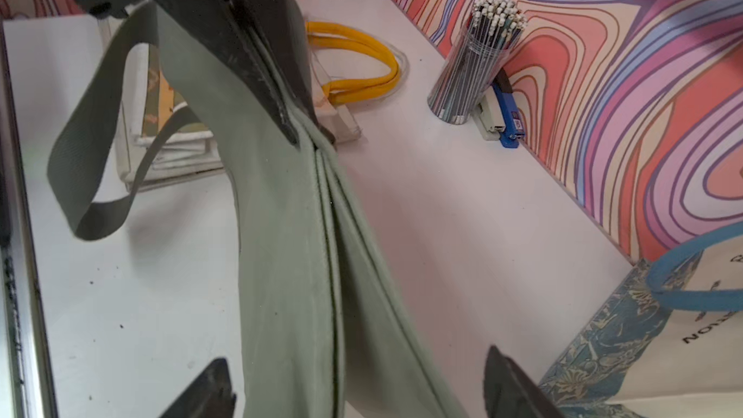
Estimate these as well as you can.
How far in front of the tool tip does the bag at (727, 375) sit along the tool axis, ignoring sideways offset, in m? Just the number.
0.115
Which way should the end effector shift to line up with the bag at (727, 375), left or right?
right
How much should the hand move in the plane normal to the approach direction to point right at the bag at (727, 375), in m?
right by 0.263; down by 0.155
